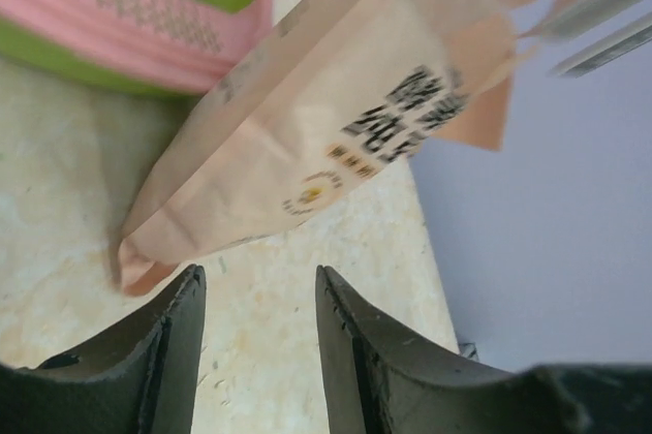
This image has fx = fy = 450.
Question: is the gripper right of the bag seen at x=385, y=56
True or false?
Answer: false

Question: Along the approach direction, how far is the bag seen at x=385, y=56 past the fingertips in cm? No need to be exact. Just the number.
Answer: 12

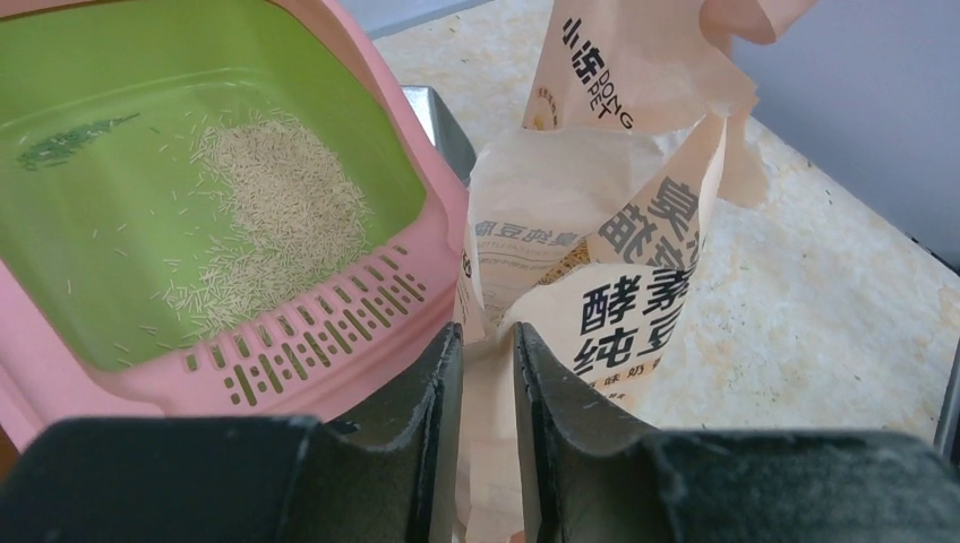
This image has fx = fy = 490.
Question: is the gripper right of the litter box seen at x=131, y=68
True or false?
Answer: true

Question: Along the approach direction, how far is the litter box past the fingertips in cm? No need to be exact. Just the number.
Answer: 31

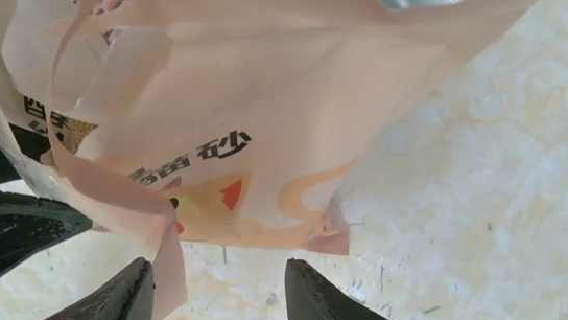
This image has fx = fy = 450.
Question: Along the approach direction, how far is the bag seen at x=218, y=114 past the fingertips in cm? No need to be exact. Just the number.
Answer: 7

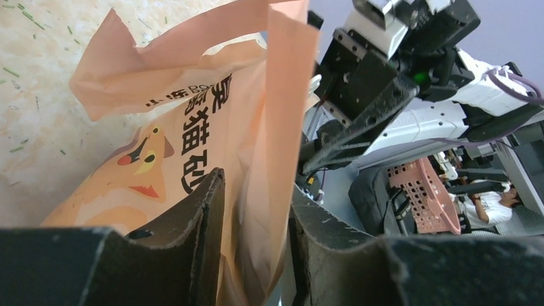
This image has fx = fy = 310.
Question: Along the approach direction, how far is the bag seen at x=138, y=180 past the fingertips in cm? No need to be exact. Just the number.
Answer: 3

